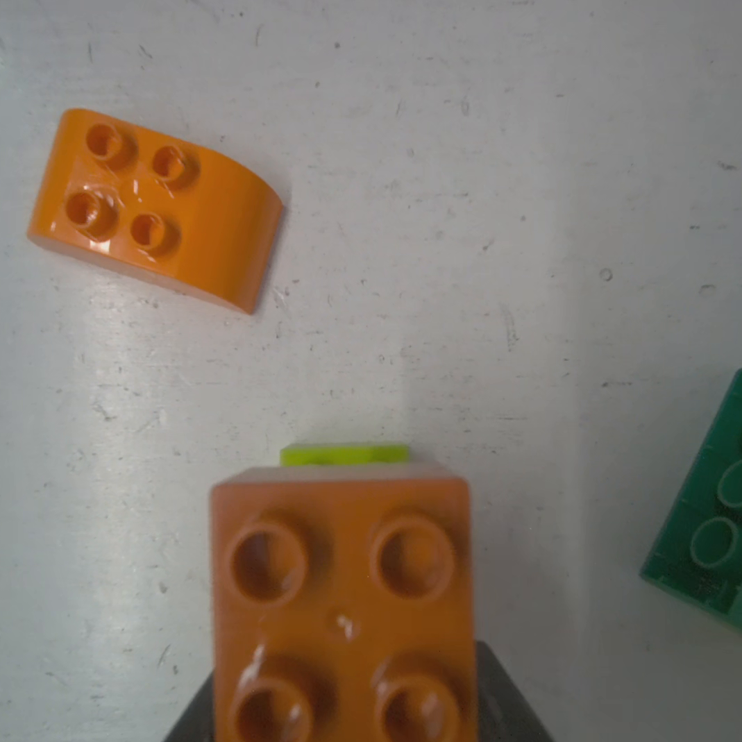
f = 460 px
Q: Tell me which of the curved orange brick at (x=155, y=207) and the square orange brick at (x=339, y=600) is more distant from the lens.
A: the curved orange brick
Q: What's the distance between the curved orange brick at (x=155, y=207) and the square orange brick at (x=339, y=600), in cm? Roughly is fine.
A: 10 centimetres
